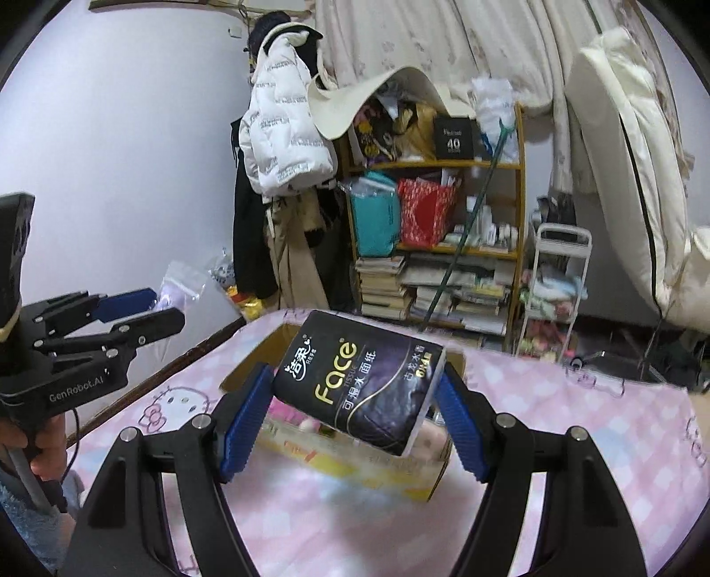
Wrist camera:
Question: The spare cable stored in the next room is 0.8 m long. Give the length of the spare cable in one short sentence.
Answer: The spare cable is 0.8 m long.

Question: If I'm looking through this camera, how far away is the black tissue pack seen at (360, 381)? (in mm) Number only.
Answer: 100

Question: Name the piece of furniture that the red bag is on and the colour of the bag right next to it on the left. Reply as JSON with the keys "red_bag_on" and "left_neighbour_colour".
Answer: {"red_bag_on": "shelf", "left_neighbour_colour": "teal"}

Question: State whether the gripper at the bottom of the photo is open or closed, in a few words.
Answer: Open, with its jaws apart.

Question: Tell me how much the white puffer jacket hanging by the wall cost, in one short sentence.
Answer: I can't tell what the jacket cost from a photo.

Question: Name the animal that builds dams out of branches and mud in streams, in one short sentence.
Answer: The beaver builds dams out of branches and mud.

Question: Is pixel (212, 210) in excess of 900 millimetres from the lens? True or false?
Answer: true

